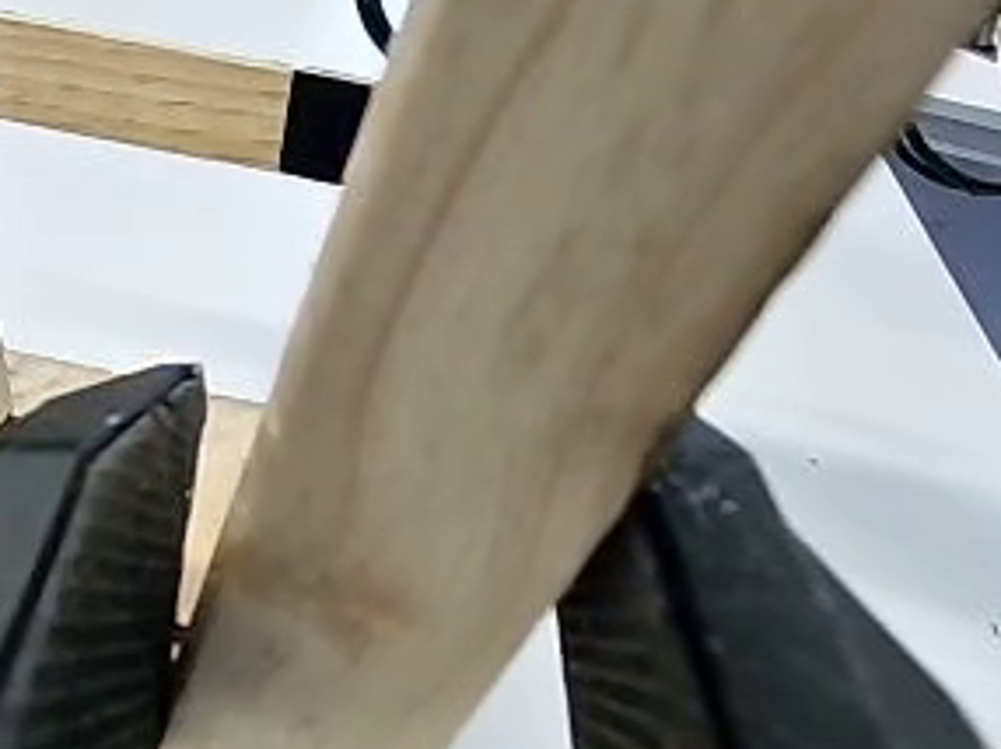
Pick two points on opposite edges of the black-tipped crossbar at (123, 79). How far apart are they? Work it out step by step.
Real size ≈ 2.2 cm
Opposite edges: (112, 142), (131, 38)
Size in the image = √((131 - 112)² + (142 - 38)²) = 106 px
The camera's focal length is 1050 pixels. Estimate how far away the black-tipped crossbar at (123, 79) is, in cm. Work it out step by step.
Distance from the camera = focal length × real size / size in the image = 1050 × 2.2 / 106 = 21.8 cm
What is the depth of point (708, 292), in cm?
6.3
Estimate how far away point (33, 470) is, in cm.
7.2
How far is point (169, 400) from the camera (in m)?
0.090
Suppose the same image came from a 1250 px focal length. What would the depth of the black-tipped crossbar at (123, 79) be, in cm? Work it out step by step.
Distance from the camera = focal length × real size / size in the image = 1250 × 2.2 / 106 = 25.9 cm
